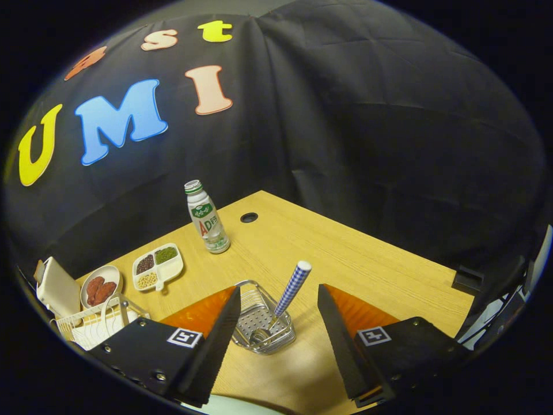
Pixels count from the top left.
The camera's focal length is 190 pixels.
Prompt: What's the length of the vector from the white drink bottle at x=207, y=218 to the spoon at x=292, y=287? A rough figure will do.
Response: Roughly 11 inches

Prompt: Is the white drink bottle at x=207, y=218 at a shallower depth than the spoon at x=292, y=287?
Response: No

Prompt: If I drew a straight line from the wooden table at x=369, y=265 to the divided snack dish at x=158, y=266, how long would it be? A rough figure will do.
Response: Roughly 19 inches

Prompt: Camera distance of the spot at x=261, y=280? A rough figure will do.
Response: Roughly 13 inches

